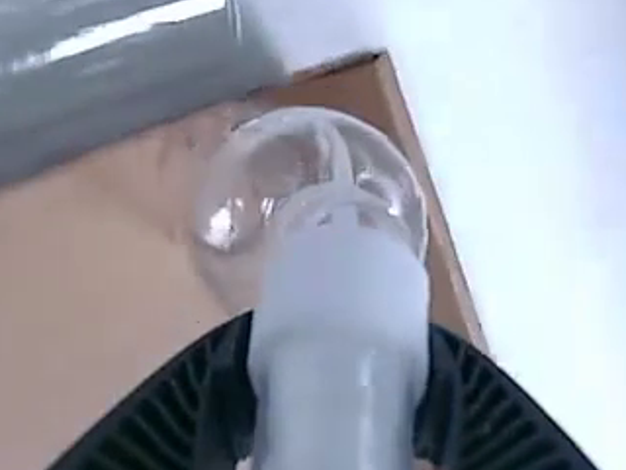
camera range to the spot at (69, 4) ... 21.7 cm.
which nearer the spot at (617, 328) or the spot at (30, 32) ... The spot at (30, 32).
the spot at (94, 141) vs the spot at (578, 79) closest ... The spot at (94, 141).
nearest pick (the spot at (585, 316), the spot at (63, 49)) ... The spot at (63, 49).
d(the spot at (30, 32), the spot at (94, 141)) ... 2.9 cm.
